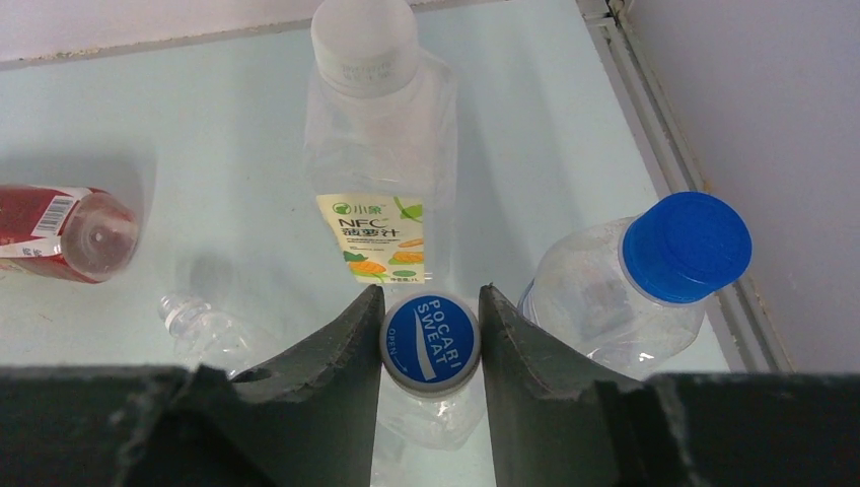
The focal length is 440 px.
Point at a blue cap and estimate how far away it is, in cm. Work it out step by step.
Position in the image: (688, 242)
Edge pixels: (660, 202), (710, 292)
Apparent span = √((710 − 660)² + (292 − 202)²) = 103 px
Actual span ≈ 2.8 cm
Depth = focal length × actual span ÷ apparent span = 440 × 2.8 ÷ 103 = 12.0 cm
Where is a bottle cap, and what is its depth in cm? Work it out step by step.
Position in the image: (362, 29)
Edge pixels: (314, 48), (418, 48)
Apparent span = 418 − 314 = 104 px
Actual span ≈ 3.7 cm
Depth = focal length × actual span ÷ apparent span = 440 × 3.7 ÷ 104 = 15.7 cm
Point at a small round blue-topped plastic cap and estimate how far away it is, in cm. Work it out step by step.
Position in the image: (428, 335)
Edge pixels: (430, 291), (430, 396)
Apparent span = 396 − 291 = 105 px
Actual span ≈ 2.9 cm
Depth = focal length × actual span ÷ apparent span = 440 × 2.9 ÷ 105 = 12.2 cm
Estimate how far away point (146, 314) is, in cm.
34.9
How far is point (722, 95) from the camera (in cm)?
39.1
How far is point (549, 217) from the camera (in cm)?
38.1
